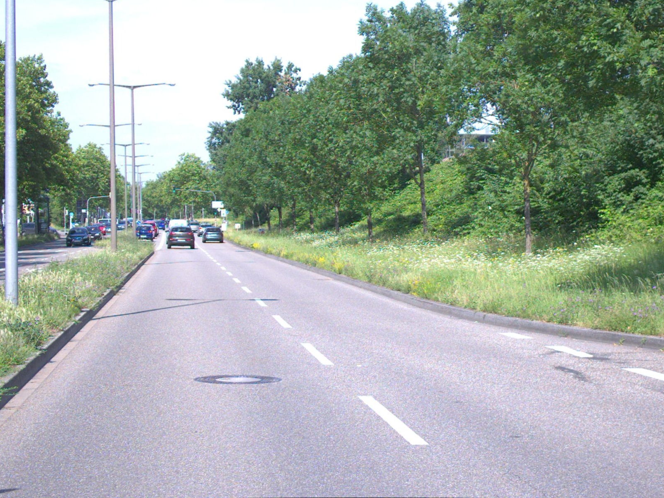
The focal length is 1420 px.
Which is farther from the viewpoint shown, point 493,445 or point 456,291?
point 456,291

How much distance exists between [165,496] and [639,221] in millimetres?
30104

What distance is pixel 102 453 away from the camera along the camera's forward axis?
912 centimetres

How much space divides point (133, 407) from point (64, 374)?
268 cm

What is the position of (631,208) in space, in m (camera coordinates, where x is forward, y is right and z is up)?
(37.22, 7.86, 1.07)

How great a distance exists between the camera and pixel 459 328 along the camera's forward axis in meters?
21.0

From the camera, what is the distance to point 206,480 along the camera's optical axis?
822cm

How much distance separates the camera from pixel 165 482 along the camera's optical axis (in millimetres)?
8083

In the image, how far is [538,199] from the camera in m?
45.5

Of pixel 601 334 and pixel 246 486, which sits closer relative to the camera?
pixel 246 486

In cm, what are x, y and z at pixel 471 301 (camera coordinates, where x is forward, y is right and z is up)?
(2503, 246, -93)

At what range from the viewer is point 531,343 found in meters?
18.4

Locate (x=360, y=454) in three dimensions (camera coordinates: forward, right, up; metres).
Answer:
(9.09, 0.18, -1.30)

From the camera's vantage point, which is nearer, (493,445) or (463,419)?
(493,445)

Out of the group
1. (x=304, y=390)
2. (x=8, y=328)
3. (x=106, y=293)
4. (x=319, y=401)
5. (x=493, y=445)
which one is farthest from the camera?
(x=106, y=293)

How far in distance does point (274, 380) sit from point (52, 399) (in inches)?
94.1

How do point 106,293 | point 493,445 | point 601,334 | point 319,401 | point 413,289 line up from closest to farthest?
point 493,445 < point 319,401 < point 601,334 < point 106,293 < point 413,289

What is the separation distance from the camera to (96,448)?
9.36 metres

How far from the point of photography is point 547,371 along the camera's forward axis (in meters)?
14.7

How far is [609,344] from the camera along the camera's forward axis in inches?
720

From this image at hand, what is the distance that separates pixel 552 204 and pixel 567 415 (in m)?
33.9

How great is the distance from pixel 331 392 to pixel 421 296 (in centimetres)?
1623

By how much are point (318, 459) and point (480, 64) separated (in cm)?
2758
